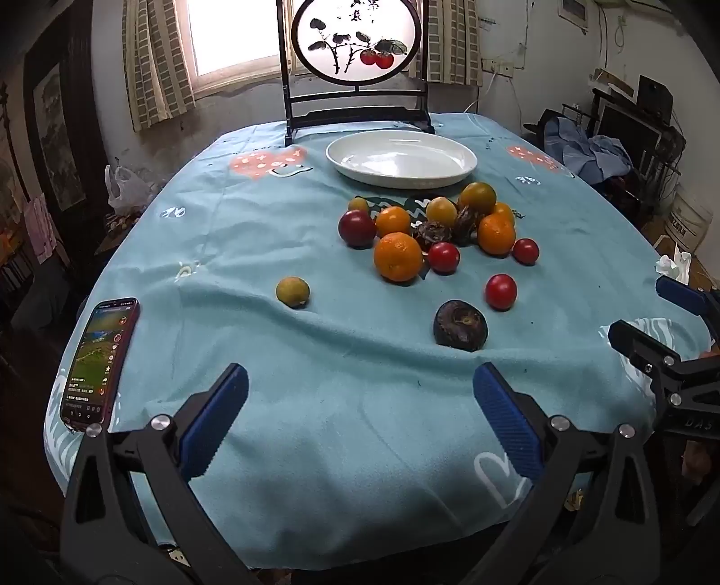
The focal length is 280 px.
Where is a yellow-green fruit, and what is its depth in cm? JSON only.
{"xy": [293, 291], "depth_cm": 23.1}
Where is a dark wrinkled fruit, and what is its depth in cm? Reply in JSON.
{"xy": [458, 326], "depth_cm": 19.7}
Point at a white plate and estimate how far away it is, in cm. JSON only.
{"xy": [398, 159], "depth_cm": 46.1}
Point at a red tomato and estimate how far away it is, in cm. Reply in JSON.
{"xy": [501, 289], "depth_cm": 21.9}
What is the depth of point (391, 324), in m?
0.226
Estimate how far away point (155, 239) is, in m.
0.324
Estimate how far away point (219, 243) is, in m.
0.311
